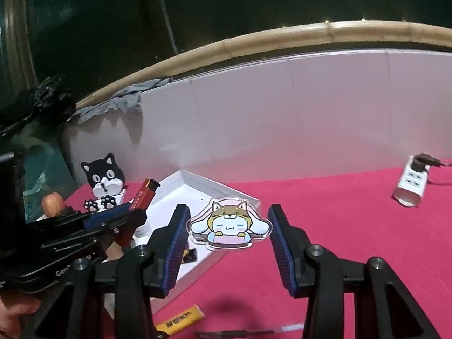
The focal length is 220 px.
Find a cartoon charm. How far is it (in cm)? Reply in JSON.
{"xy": [227, 225], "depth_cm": 10.5}
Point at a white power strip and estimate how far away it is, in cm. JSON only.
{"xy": [408, 191], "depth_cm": 26.5}
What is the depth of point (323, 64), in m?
0.332
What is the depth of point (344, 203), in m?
0.336
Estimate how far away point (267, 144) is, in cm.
43.0
